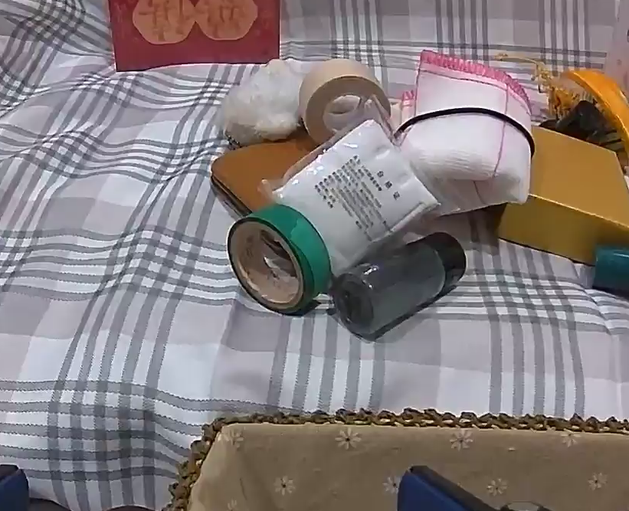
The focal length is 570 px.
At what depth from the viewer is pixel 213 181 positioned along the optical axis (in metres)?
0.324

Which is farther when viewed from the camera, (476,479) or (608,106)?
(608,106)

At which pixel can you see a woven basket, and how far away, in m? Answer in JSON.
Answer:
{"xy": [197, 463], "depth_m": 0.203}

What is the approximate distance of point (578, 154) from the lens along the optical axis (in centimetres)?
33.4

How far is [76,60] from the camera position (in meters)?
0.455

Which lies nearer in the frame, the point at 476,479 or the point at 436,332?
the point at 476,479

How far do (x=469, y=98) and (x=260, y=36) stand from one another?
0.235 meters

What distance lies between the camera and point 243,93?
33.4 cm

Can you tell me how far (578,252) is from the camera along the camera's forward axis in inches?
12.09

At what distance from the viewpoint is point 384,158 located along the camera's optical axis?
259 millimetres

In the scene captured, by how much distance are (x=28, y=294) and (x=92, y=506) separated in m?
0.113

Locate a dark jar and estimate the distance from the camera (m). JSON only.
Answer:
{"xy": [396, 287], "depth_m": 0.247}

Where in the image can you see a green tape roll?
(277, 260)

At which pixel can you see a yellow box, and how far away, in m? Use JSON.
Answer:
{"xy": [568, 199], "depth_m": 0.297}

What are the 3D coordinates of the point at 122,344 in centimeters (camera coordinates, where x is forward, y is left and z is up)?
(24.1, 8.5, -3.9)

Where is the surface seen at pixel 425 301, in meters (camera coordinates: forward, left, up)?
(0.264, -0.052, -0.020)

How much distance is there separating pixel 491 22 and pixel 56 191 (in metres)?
0.395

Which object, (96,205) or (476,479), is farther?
(96,205)

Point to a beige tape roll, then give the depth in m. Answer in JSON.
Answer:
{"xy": [339, 96], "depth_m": 0.303}

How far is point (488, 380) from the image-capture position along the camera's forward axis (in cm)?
24.3

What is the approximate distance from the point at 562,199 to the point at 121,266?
239mm

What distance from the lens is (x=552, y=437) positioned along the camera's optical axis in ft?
0.722

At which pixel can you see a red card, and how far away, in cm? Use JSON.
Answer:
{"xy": [193, 13], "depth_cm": 43.1}
